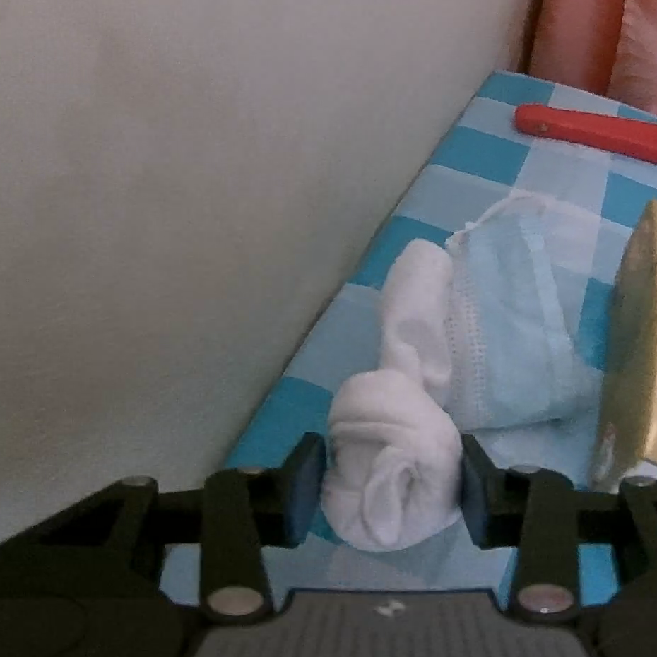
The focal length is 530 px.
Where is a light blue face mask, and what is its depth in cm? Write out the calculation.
Location: (516, 364)
Edges: (478, 222), (523, 424)
Size in the image = √((523 − 478)² + (424 − 222)²) = 207 px
Physical size ≈ 8.7 cm
Distance from the camera = focal length × physical size ÷ size in the image = 530 × 8.7 ÷ 207 = 22.3 cm
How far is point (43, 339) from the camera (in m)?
0.093
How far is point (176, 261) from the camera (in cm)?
13.1
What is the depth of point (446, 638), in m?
0.052
